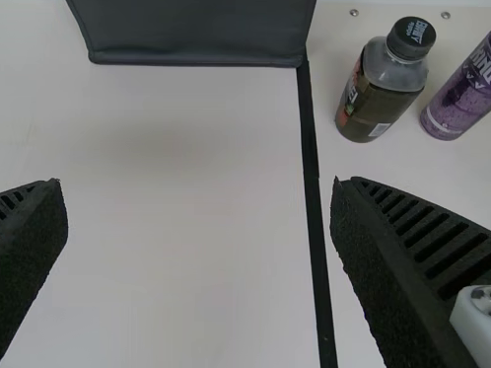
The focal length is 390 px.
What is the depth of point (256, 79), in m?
0.537
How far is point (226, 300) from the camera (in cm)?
41.1
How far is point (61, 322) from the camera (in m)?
0.398
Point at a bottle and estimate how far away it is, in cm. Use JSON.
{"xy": [388, 76], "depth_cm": 38.3}
